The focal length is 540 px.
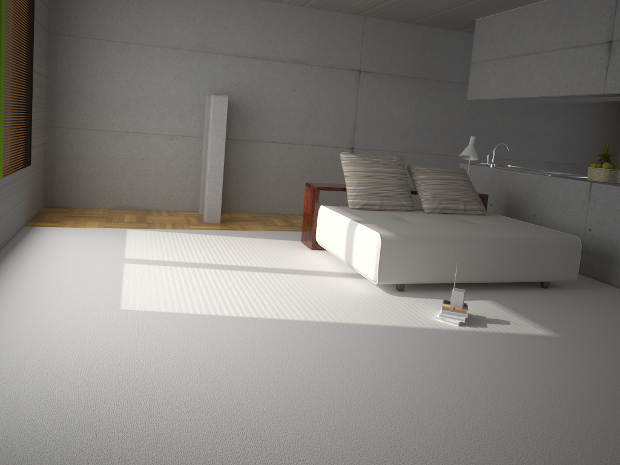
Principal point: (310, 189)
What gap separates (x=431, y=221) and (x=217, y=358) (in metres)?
2.99

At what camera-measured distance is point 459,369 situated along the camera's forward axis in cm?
317

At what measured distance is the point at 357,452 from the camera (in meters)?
2.26

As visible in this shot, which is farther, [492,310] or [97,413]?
[492,310]

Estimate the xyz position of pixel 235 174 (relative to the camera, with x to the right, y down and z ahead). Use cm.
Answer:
(-111, -23, 804)

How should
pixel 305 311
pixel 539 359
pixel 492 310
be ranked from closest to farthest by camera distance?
1. pixel 539 359
2. pixel 305 311
3. pixel 492 310

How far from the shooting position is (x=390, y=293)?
4570 mm

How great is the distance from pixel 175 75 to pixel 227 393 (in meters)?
5.78

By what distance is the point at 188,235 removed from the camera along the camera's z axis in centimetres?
620

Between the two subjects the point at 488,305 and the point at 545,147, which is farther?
the point at 545,147

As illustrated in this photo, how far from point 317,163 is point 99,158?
3.19m

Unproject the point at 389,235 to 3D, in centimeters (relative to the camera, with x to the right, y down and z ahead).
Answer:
(67, 38, 451)

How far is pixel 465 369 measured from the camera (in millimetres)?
3171

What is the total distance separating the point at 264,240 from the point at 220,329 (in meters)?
2.84

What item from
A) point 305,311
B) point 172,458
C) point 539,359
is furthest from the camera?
point 305,311

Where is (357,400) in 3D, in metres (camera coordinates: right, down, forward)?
(0.24, 1.06, 2.70)

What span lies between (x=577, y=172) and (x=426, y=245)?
6.79 metres

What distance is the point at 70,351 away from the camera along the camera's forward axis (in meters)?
2.99

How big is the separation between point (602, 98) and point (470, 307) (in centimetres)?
344

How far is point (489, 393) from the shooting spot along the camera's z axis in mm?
2889

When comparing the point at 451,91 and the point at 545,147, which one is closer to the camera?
the point at 451,91

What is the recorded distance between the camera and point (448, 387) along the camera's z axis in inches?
115

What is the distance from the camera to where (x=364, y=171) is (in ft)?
19.3
